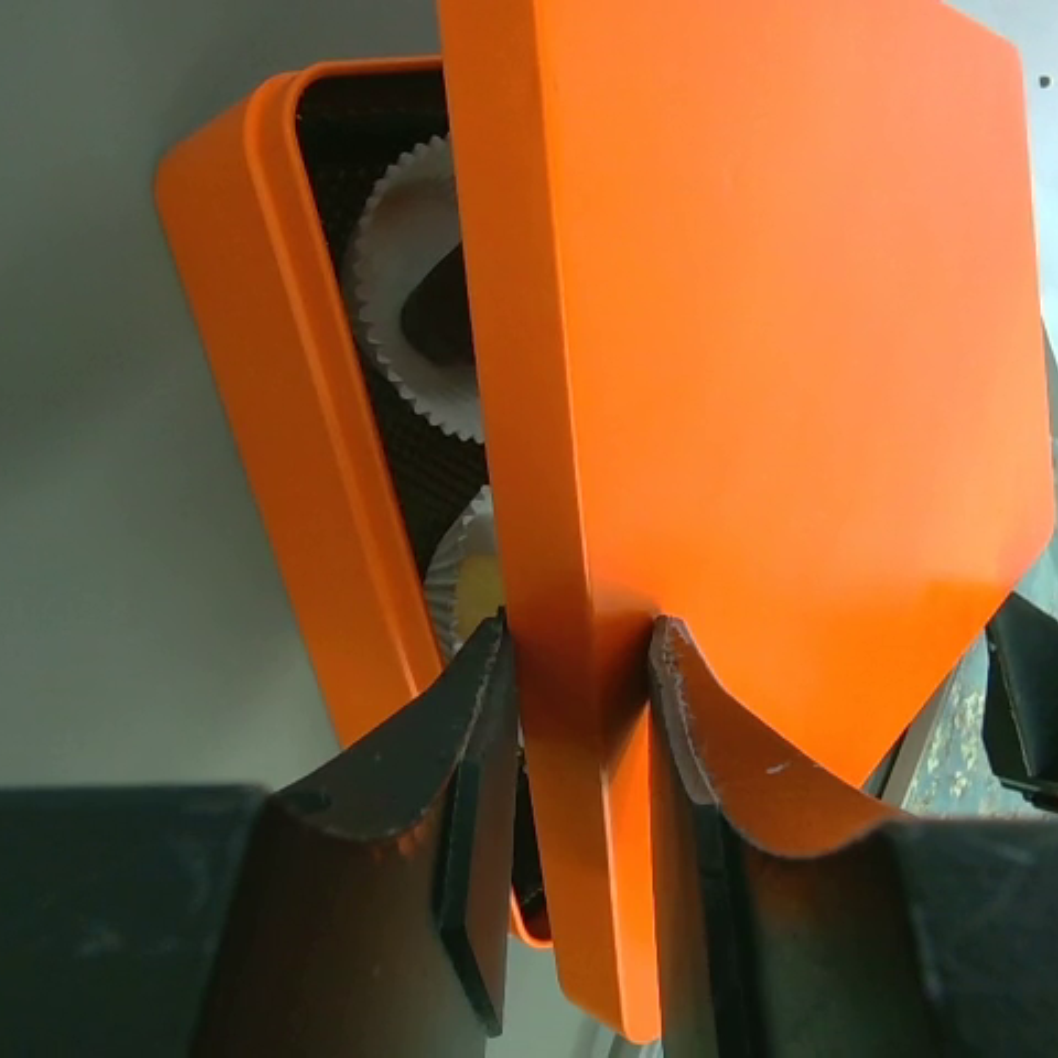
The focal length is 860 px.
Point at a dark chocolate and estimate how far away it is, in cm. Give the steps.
Location: (437, 309)
Edge pixels: (429, 270), (438, 362)
Apparent size = sqrt((438 - 429)^2 + (362 - 270)^2) = 92 px
Actual size ≈ 2.4 cm
Distance = focal length * actual size / apparent size = 860 * 2.4 / 92 = 22.4 cm
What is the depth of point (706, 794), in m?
0.08
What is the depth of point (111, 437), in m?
0.19
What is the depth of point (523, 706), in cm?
13.9
